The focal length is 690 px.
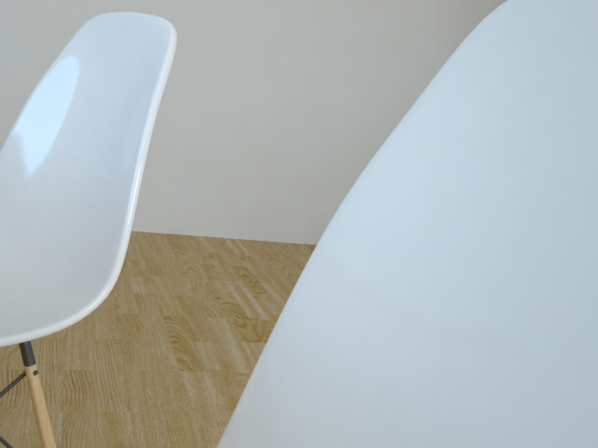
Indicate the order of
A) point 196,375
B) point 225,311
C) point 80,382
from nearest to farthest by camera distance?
point 80,382 → point 196,375 → point 225,311

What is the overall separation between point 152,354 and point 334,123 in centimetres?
201

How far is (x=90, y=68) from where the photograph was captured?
3.72 ft

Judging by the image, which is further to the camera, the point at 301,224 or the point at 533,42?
the point at 301,224

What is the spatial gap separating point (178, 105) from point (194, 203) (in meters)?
0.52

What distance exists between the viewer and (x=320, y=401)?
0.45 m

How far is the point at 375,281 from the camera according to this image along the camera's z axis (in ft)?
1.42

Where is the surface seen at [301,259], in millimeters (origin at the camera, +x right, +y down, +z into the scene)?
(13, 173, 3496)

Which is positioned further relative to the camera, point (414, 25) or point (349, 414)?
point (414, 25)

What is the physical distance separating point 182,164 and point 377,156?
10.4ft

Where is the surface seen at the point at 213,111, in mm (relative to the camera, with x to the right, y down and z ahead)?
(-442, -578, 3533)

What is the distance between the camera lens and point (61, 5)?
3208mm

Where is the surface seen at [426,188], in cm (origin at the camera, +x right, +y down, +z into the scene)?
(8, -2, 42)

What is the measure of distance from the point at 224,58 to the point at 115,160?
8.45ft

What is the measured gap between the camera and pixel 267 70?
3.57 meters

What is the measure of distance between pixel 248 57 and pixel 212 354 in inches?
73.5

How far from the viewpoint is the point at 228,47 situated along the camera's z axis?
348 cm

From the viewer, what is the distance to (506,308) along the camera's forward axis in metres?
0.34

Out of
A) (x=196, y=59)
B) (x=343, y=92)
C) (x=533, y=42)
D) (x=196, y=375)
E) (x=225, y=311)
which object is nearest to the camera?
(x=533, y=42)

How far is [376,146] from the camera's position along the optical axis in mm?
3850

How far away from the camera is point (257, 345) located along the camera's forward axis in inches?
89.1

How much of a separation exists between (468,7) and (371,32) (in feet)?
2.06

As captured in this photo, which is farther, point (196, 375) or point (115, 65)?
point (196, 375)
